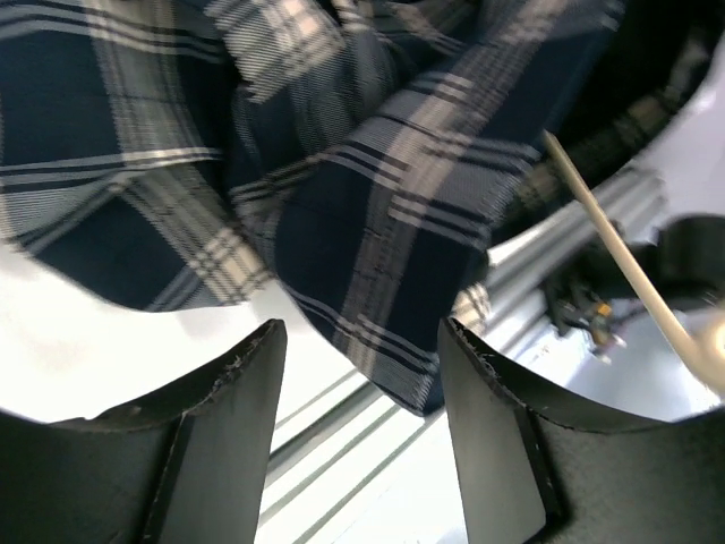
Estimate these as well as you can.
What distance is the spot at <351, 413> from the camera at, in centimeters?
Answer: 29.2 centimeters.
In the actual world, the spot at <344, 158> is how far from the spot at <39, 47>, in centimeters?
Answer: 11.0 centimeters.
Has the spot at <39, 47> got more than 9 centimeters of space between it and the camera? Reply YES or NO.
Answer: YES.
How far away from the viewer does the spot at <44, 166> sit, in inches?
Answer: 6.1 inches.
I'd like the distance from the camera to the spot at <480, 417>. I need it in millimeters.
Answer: 94 millimeters.
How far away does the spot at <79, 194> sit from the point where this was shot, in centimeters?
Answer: 16.8 centimeters.
